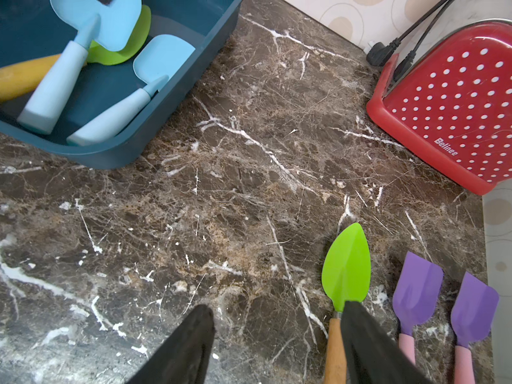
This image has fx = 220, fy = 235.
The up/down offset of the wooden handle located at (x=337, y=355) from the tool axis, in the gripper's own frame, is 6.7 inches down.
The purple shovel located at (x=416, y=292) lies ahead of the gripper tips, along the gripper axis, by 5.8 inches.
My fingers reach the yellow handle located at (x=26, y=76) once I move 10.8 inches left, 3.4 inches up and 7.6 inches forward.
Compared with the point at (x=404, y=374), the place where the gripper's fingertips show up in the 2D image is higher.
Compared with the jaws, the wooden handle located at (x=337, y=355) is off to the right.
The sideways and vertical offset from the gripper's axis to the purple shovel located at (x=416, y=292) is 7.5 inches right and 6.4 inches down.
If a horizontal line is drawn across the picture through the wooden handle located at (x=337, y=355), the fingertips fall above it.
